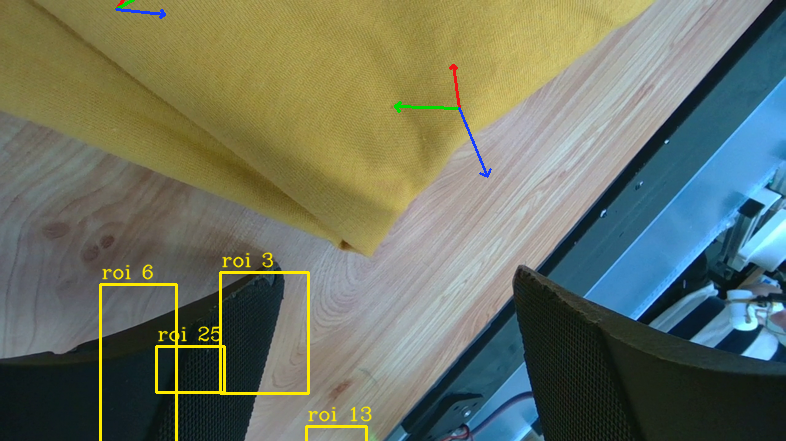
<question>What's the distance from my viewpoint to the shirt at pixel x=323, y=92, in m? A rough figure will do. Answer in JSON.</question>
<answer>{"answer_m": 0.12}</answer>
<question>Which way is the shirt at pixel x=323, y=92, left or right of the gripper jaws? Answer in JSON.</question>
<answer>{"answer": "left"}</answer>
